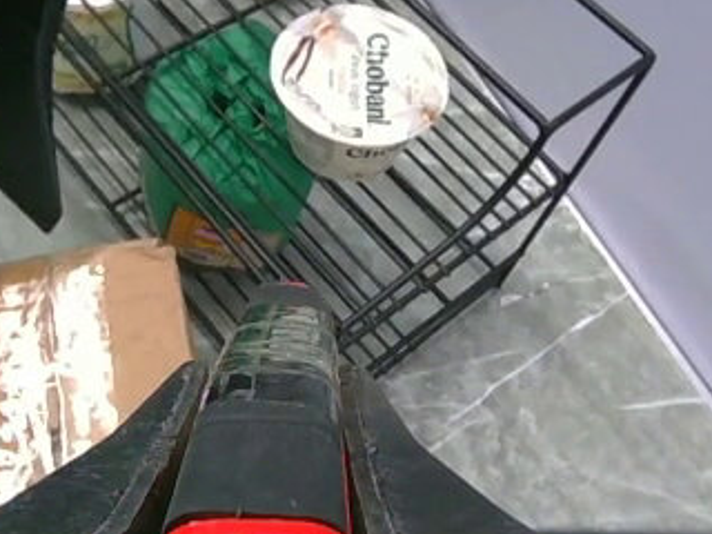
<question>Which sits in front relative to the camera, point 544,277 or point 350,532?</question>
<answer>point 350,532</answer>
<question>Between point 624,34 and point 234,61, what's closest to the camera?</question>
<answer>point 624,34</answer>
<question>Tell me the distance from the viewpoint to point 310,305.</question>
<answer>16.3 centimeters</answer>
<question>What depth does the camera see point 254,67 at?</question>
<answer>53.5 centimeters</answer>
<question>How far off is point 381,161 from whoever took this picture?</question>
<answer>47.5 centimeters</answer>
